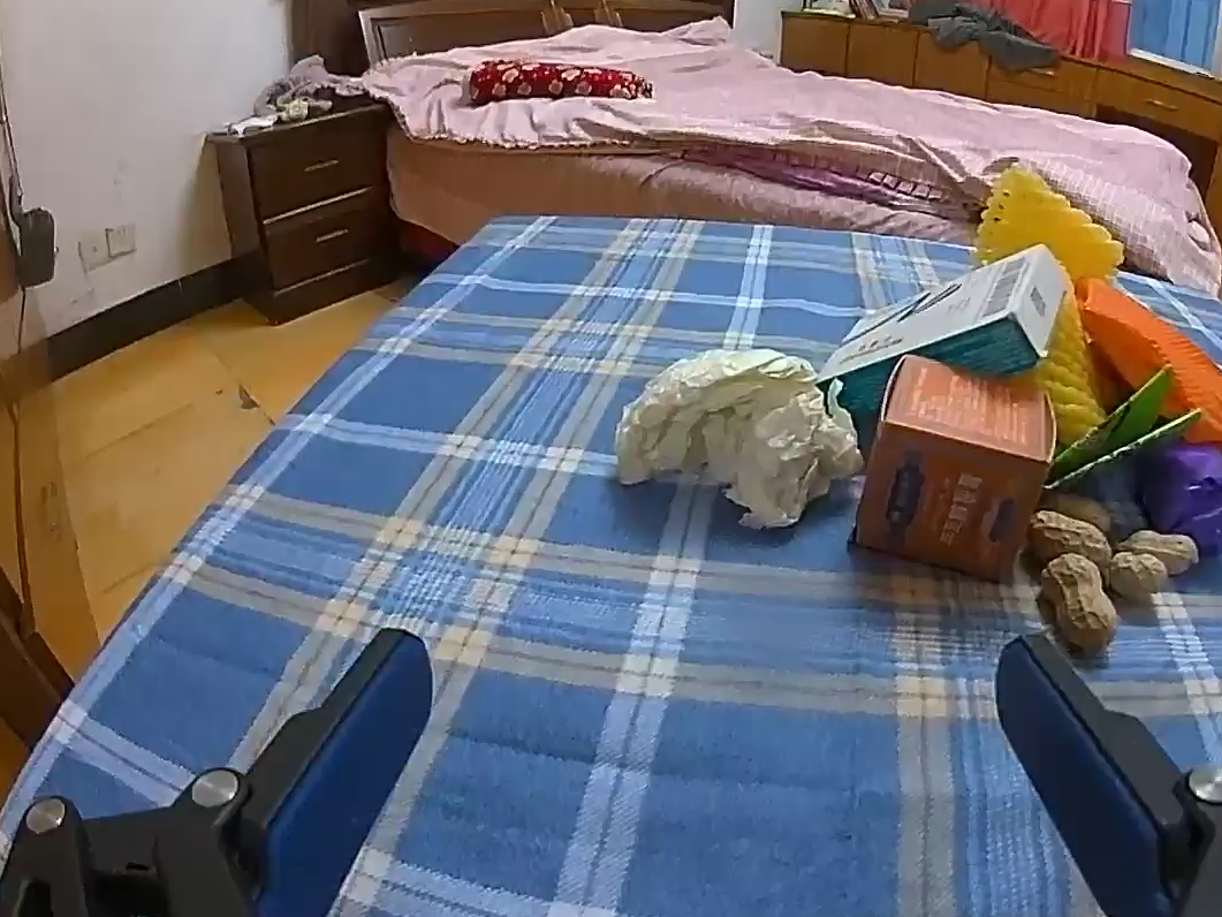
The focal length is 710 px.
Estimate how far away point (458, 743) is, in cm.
14.1
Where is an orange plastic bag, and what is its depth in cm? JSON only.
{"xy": [1139, 343], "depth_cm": 23.3}
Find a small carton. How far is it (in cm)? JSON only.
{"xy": [959, 452], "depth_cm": 17.8}
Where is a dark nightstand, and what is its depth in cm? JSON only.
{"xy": [308, 207], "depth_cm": 150.8}
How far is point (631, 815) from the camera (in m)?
0.13
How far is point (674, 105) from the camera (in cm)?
138.8
